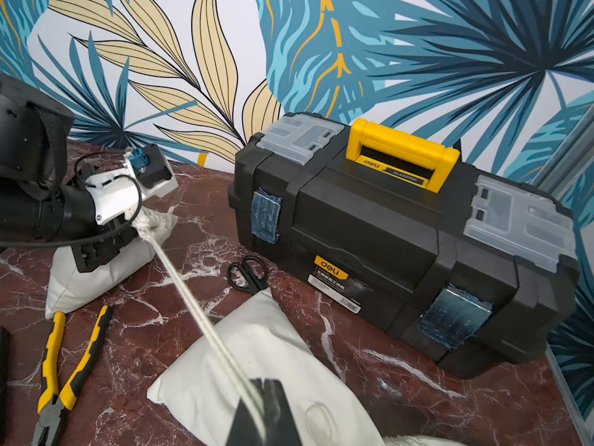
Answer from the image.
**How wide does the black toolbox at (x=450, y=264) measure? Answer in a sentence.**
The black toolbox at (x=450, y=264) is roughly 23.6 cm across.

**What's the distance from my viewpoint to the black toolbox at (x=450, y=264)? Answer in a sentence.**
From where the picture was taken, the black toolbox at (x=450, y=264) is about 29.0 cm away.

